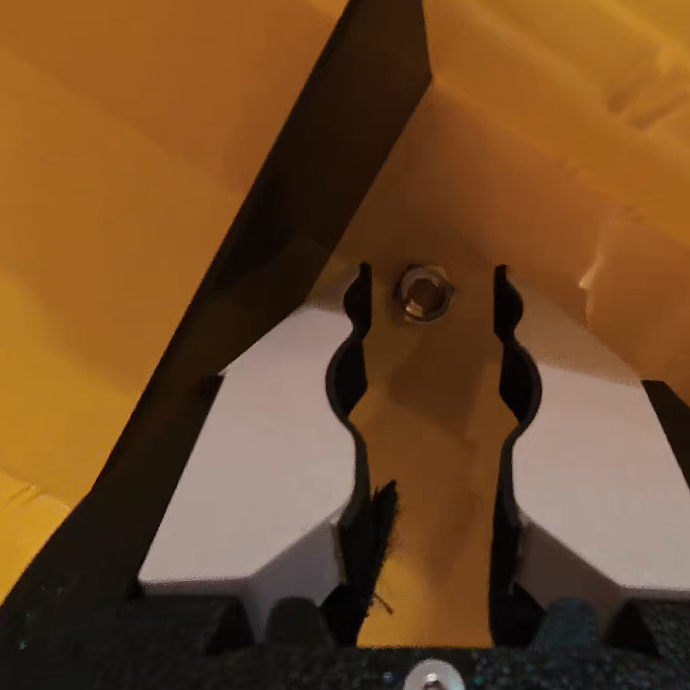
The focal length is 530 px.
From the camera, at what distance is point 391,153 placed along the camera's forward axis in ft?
0.498

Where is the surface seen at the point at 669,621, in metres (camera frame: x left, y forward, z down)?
(-0.036, 0.055, 0.031)

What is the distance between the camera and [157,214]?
0.583ft

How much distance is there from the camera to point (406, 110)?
0.454 feet

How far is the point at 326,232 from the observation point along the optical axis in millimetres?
141

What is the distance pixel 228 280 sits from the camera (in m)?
0.098

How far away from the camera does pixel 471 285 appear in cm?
15.6

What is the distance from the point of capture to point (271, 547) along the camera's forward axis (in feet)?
0.227

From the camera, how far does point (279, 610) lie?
6.3cm

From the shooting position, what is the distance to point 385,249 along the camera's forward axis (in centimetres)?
16.0
